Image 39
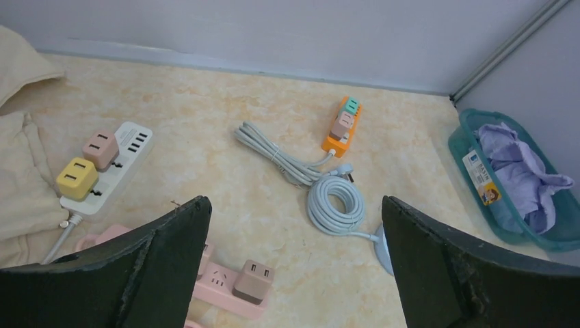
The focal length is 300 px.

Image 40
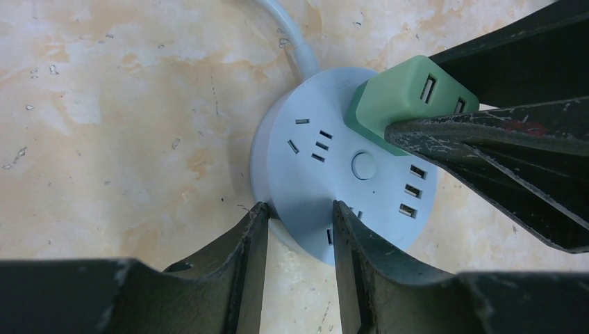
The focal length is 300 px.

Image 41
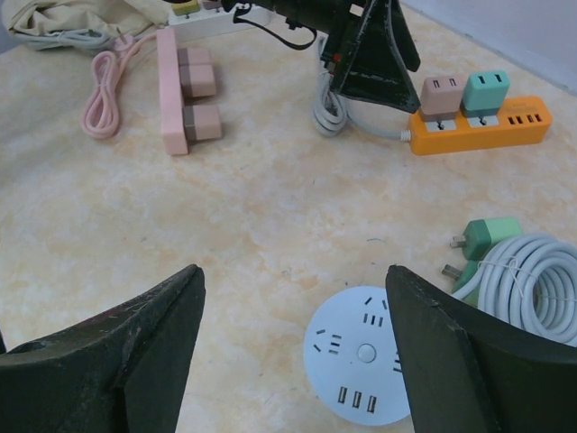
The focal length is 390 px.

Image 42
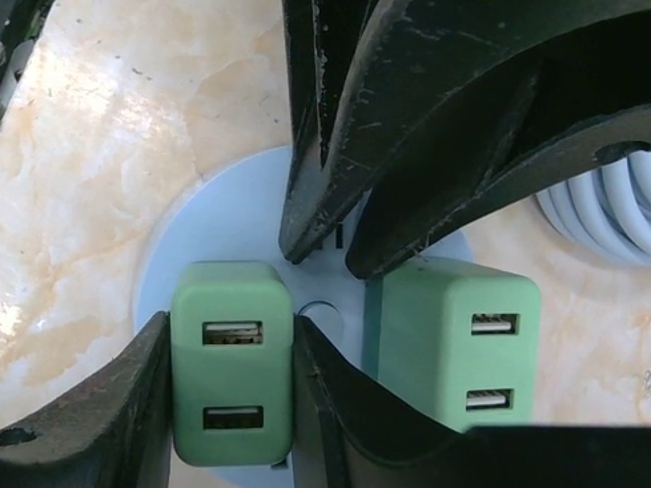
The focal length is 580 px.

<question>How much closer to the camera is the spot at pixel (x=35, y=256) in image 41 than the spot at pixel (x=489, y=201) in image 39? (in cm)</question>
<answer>20.3</answer>
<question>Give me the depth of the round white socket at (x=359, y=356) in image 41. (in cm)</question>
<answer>31.0</answer>
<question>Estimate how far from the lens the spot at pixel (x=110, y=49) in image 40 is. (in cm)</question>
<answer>14.0</answer>
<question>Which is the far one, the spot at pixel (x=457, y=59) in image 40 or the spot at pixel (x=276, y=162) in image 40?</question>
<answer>spot at pixel (x=276, y=162) in image 40</answer>
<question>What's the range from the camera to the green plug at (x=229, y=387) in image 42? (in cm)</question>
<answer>11.4</answer>
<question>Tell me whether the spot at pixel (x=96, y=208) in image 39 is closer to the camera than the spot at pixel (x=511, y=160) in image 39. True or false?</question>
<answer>True</answer>
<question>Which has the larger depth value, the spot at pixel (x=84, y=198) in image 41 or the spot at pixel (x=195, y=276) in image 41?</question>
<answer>spot at pixel (x=84, y=198) in image 41</answer>
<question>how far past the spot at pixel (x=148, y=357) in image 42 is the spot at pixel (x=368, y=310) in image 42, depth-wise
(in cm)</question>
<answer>7.7</answer>
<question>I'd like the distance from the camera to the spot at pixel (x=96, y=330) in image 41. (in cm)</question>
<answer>8.6</answer>
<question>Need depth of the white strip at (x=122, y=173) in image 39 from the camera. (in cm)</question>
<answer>42.0</answer>
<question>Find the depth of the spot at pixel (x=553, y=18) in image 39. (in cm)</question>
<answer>73.1</answer>
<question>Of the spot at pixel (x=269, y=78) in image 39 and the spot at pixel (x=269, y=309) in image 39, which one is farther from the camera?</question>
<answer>spot at pixel (x=269, y=78) in image 39</answer>
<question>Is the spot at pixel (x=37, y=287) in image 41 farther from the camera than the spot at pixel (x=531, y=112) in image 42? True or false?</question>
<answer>True</answer>
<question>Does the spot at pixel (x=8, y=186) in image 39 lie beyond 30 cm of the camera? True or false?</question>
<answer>True</answer>
